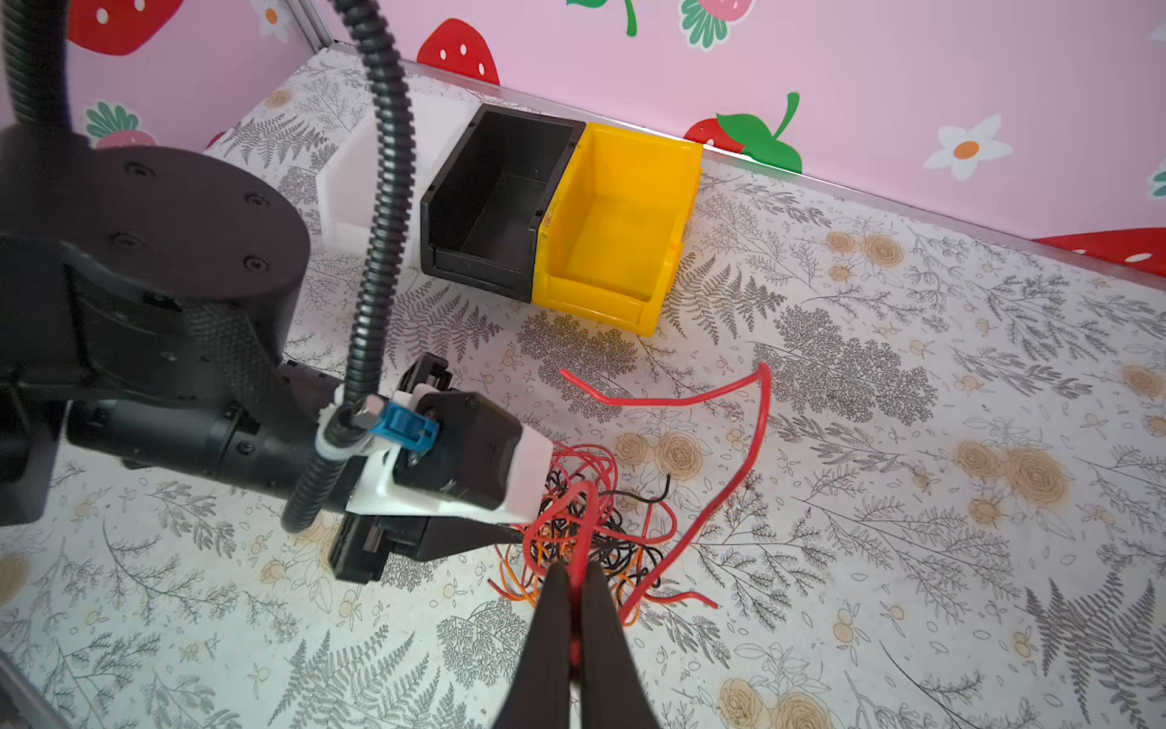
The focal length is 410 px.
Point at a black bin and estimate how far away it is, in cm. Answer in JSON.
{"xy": [487, 195], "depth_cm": 48.4}
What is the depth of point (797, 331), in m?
0.393
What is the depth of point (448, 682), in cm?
29.4
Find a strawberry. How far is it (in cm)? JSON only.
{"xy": [455, 49], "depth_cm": 60.1}
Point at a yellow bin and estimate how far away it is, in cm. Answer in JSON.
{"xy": [609, 249], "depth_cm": 44.4}
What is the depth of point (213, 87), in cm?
60.3
